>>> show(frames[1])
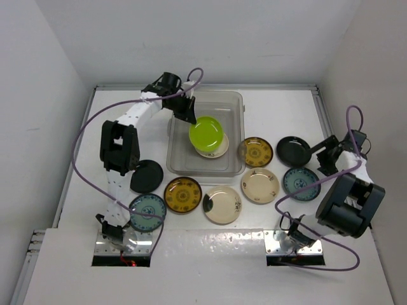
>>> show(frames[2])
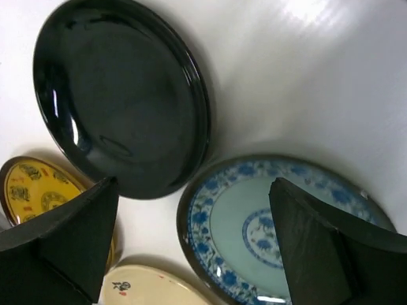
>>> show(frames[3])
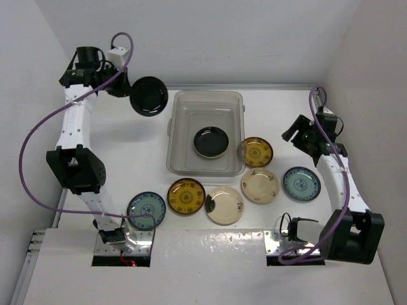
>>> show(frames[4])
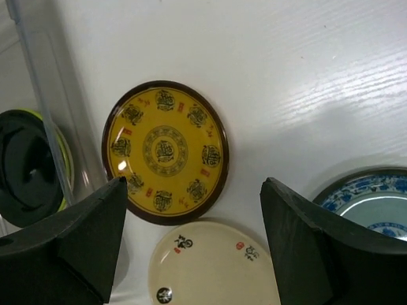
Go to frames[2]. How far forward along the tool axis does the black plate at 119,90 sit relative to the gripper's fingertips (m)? approx. 0.10 meters
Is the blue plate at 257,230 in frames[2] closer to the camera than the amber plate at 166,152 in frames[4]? yes
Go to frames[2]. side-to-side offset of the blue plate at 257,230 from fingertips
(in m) 0.05 meters right
